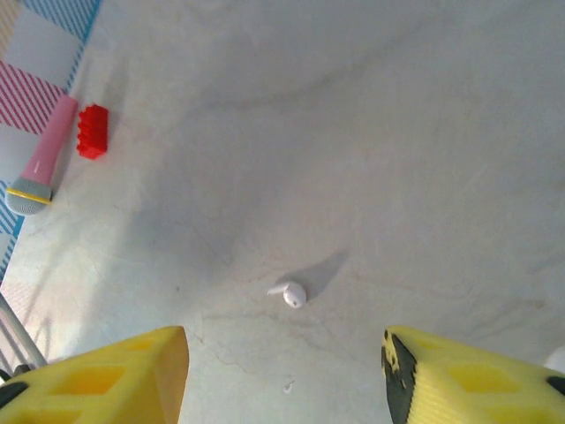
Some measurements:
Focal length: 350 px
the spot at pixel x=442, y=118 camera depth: 216 mm.
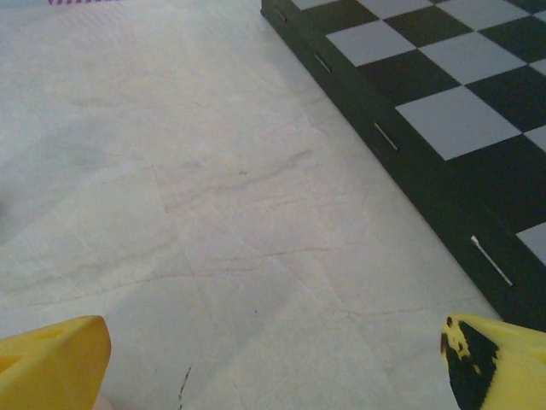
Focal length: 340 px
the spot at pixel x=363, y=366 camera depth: 136 mm.
